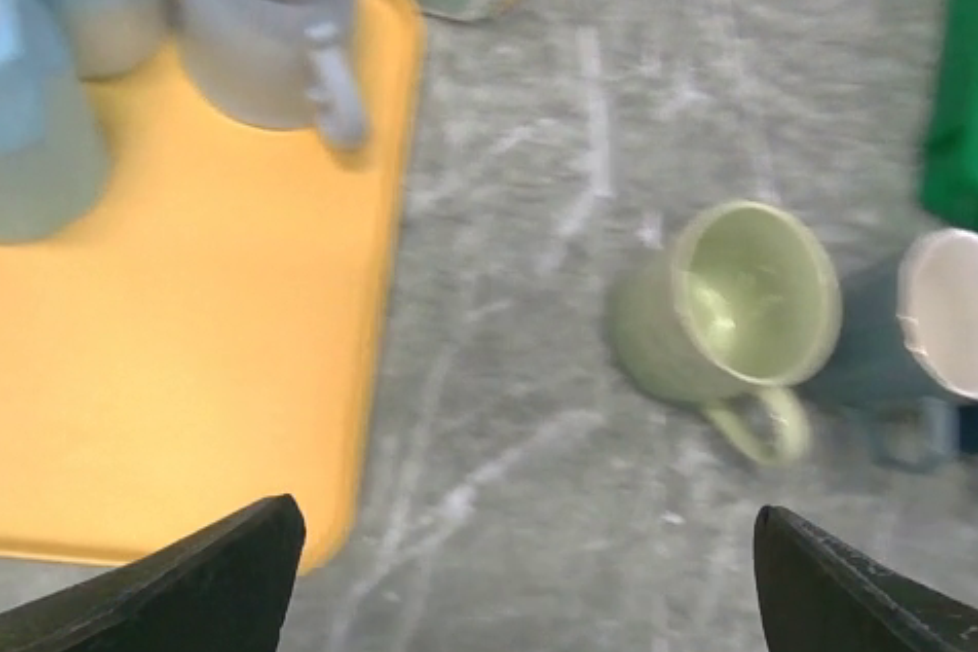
From the camera's perspective, does the green mug at (x=724, y=307) sit right or left of the hand?
Answer: right
Answer left or right: which side of the yellow tray at (x=128, y=358) is the hand on in the photo?
Answer: right
Which side of the image would the white mug at (x=966, y=313) move toward on its way to the yellow tray at (x=128, y=358), the left or the right?
Answer: left
Would a 9 centimeters advance of the gripper push its fingertips past the spot where they're even with the white mug at (x=966, y=313)? Return a boolean.
Answer: False
